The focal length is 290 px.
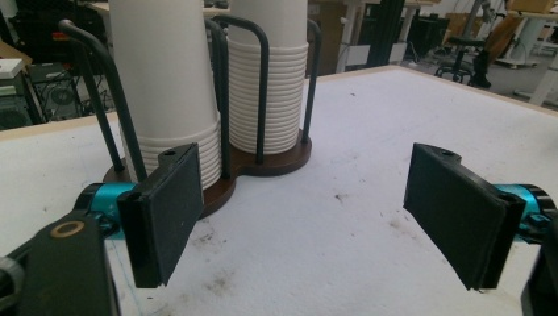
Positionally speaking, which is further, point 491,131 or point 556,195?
point 491,131

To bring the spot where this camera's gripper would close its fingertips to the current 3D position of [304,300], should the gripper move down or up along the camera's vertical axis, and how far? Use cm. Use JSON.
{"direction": "down", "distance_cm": 7.8}

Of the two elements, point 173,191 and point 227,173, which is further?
point 227,173

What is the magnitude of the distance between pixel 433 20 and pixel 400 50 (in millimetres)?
1405

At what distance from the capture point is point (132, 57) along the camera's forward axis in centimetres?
17.7

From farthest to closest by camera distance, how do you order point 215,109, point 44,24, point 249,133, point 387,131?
point 44,24
point 387,131
point 249,133
point 215,109

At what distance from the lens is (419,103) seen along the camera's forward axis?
1.583ft

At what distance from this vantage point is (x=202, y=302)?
164 millimetres

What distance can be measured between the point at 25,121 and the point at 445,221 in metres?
1.480

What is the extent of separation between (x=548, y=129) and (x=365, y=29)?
2.188 m

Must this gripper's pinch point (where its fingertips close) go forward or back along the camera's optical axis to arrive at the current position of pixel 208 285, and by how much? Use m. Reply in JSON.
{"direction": "forward", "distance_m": 0.060}

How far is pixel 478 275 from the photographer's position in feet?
0.236

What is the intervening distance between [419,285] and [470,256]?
0.131 meters

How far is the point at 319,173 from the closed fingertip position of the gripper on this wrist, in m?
0.173

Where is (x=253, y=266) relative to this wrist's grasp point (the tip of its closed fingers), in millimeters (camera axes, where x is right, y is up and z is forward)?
(-27, -64, 74)

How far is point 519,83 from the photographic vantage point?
124.55 inches

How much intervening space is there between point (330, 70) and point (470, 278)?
295.6 cm

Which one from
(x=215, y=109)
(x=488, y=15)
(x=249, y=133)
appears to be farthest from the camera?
(x=488, y=15)

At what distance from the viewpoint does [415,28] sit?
345.3 centimetres

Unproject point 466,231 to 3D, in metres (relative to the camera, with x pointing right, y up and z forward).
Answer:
(0.050, -0.020, 0.076)

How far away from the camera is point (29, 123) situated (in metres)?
1.127

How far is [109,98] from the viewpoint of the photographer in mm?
1831

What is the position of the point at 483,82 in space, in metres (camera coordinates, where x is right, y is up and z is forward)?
(2.201, 0.813, 3.050)

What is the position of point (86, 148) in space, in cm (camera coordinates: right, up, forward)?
(-19.7, 1.0, 28.9)

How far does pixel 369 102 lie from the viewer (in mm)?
466

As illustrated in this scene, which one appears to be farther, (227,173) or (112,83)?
(227,173)

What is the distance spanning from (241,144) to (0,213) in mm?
190
